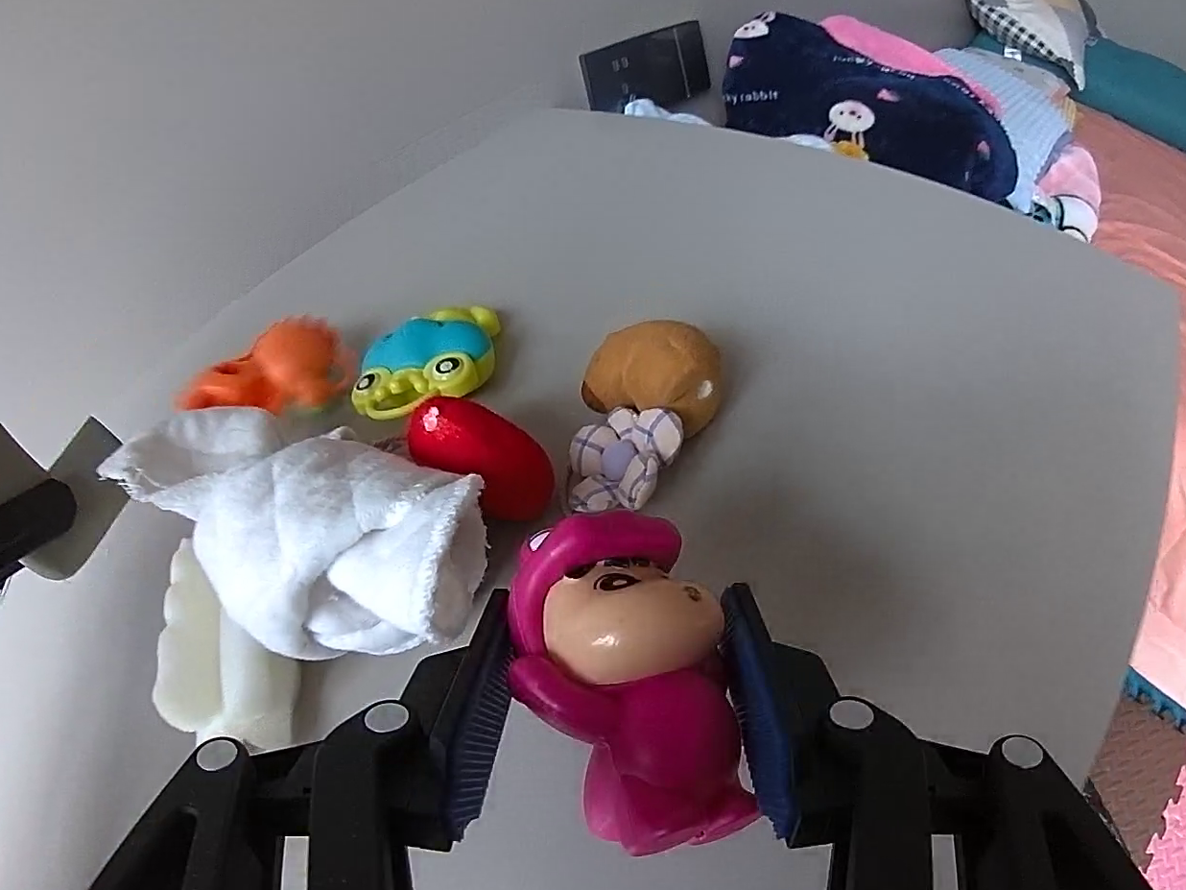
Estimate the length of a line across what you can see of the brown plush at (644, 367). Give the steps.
Actual span ≈ 4.3 cm
Opposite edges: (594, 354), (721, 389)
Span in pixels = √((721 - 594)² + (389 - 354)²) = 132 px
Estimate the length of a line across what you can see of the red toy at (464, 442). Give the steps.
Actual span ≈ 4.8 cm
Opposite edges: (418, 407), (547, 505)
Span in pixels = √((547 - 418)² + (505 - 407)²) = 162 px
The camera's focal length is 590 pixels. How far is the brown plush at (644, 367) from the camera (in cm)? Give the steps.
Depth = focal length × actual span / span in pixels = 590 × 4.3 / 132 = 19.2 cm
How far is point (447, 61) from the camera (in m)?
0.364
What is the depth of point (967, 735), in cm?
11.9
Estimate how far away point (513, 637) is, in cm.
10.3
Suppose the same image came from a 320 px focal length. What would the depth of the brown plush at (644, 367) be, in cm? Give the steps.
Depth = focal length × actual span / span in pixels = 320 × 4.3 / 132 = 10.4 cm
